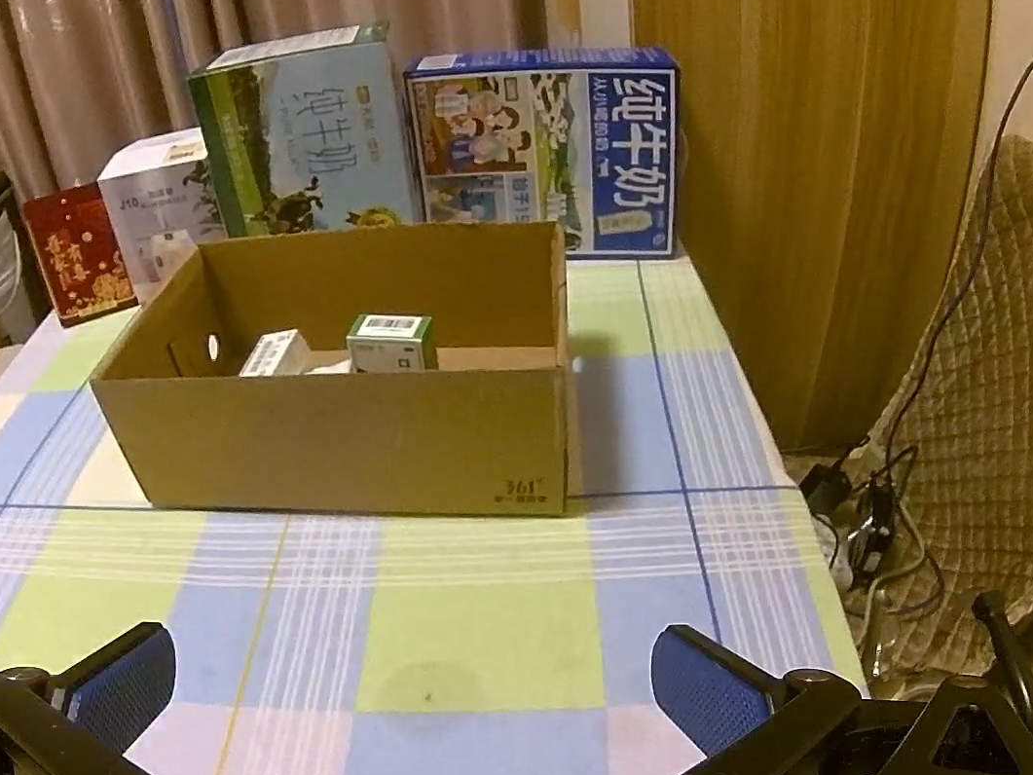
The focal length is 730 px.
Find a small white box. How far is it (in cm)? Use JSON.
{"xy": [276, 352], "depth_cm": 57.6}
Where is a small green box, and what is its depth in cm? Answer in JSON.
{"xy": [391, 342], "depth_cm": 49.4}
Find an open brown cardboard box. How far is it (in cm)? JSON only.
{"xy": [357, 434], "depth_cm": 47.7}
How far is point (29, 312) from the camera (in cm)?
168.6
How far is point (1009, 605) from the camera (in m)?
0.603
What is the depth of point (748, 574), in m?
0.443
